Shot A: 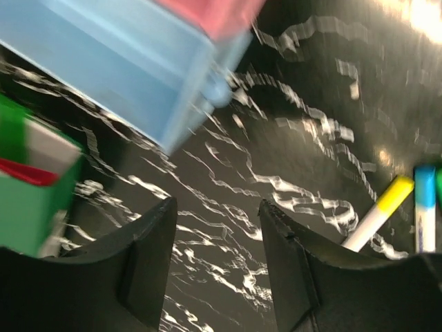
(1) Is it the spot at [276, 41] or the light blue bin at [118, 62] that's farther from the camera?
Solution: light blue bin at [118, 62]
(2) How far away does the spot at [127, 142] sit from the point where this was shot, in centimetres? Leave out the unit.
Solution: 27.3
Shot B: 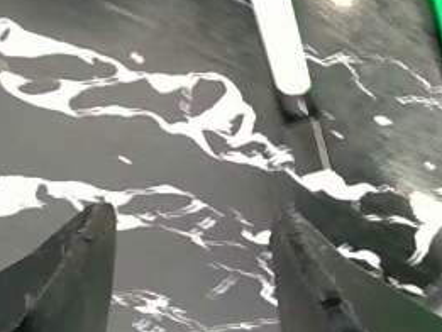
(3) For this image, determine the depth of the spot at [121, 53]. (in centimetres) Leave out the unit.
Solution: 19.1
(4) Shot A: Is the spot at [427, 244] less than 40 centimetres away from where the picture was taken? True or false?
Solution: True.
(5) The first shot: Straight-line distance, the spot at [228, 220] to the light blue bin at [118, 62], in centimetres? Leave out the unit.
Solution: 18.2
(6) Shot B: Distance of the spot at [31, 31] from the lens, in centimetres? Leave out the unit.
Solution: 18.2
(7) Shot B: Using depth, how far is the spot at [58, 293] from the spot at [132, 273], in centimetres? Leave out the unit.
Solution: 16.6
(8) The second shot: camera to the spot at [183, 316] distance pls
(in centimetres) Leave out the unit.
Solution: 27.9
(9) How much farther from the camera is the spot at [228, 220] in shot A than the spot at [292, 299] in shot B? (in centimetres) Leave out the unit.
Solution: 15.6
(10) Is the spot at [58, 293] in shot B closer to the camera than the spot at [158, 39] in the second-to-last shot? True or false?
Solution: True.
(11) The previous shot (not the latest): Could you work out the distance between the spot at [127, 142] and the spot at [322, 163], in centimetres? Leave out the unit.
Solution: 18.8
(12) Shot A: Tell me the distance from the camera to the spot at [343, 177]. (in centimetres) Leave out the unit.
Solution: 22.5
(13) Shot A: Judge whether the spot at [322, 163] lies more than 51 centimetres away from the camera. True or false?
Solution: False.
